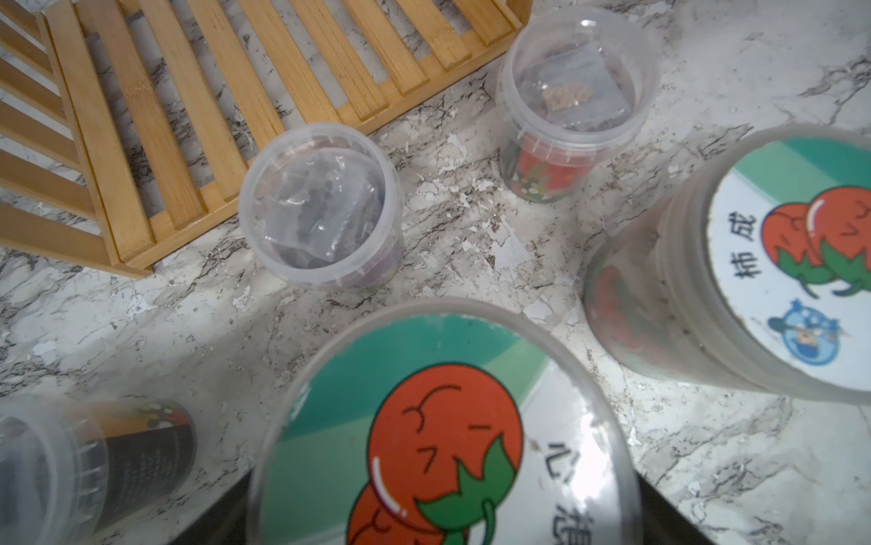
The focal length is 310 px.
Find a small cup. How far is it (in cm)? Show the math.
Position in the image: (579, 72)
Edge pixels: (515, 40), (613, 154)
Apparent span = sqrt((613 - 515)^2 + (154 - 40)^2) = 150 px
Real span: about 6.6 cm
Distance from the camera = focal length * real span / apparent span = 310 * 6.6 / 150 = 13.6 cm
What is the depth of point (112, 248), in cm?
17.7
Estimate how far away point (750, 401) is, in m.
0.164
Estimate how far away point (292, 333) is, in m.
0.183
